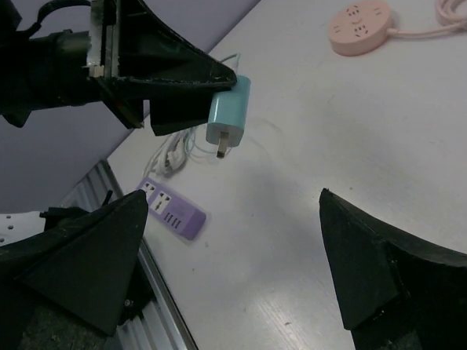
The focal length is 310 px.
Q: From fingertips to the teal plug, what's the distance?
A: 9 centimeters
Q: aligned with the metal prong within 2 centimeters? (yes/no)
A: no
